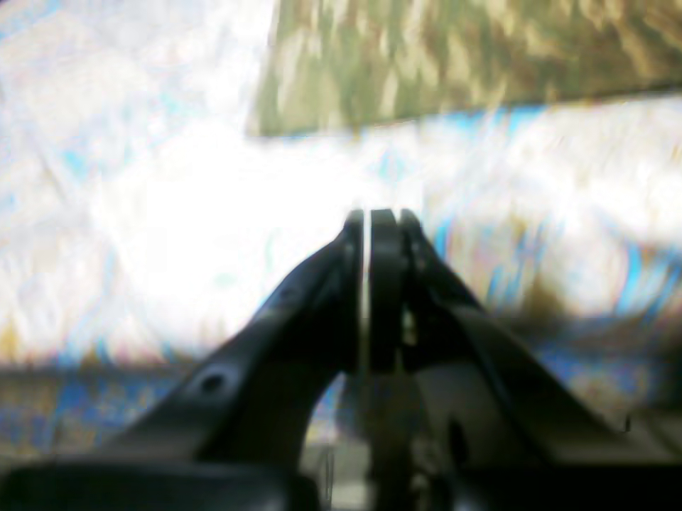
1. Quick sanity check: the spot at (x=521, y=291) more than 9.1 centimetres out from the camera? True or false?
True.
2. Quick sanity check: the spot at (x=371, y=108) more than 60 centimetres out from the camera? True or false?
False.
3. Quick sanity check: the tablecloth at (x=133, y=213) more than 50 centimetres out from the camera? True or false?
False.
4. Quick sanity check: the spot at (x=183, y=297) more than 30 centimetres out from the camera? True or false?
False.
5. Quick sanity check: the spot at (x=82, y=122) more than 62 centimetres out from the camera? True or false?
False.
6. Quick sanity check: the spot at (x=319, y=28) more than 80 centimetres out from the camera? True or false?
False.
